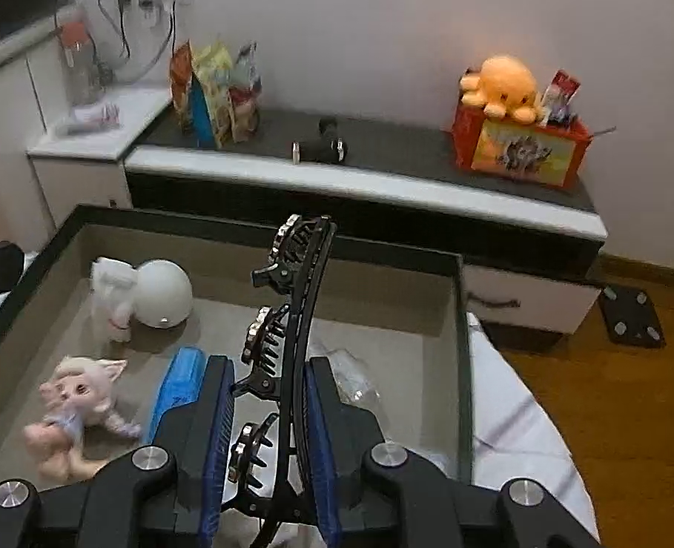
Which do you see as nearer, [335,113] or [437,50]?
[437,50]

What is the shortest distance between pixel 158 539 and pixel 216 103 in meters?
1.07

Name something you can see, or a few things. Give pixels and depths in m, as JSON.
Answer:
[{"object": "blue block", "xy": [181, 387], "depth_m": 0.248}, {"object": "long black hair clip", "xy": [296, 313], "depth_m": 0.122}, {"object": "small doll", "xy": [81, 405], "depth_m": 0.209}, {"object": "tray", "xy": [388, 308], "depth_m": 0.318}]

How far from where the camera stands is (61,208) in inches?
43.11

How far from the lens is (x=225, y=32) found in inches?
42.90

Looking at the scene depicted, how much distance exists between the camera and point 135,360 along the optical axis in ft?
0.90

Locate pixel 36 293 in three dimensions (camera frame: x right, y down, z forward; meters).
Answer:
(-0.199, 0.015, 0.258)

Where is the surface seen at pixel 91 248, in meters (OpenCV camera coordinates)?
(-0.187, -0.019, 0.315)

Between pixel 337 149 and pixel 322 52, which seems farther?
pixel 322 52

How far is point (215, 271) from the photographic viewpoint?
32.0 centimetres

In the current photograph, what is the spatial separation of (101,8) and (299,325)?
136.1 cm

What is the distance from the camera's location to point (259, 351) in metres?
0.12

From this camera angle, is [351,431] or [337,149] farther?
[337,149]

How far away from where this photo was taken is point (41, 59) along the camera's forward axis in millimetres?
927

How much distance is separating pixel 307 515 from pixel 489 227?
98.2 cm

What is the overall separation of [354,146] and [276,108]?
0.935ft

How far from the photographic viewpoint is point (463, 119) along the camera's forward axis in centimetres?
104.9

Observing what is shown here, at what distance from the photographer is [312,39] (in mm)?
1089
